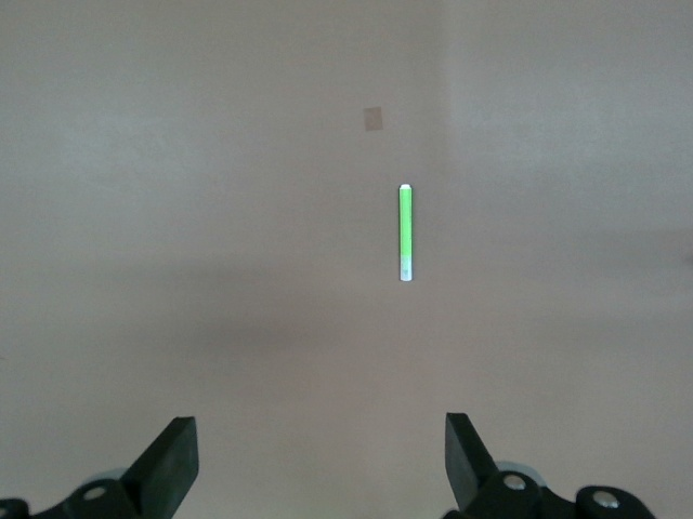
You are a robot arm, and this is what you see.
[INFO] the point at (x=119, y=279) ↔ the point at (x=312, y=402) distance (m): 0.343
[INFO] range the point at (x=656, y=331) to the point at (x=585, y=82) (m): 0.355
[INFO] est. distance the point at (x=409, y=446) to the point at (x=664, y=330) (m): 0.398
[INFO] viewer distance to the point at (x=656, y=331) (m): 0.583
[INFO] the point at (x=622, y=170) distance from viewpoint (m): 0.551
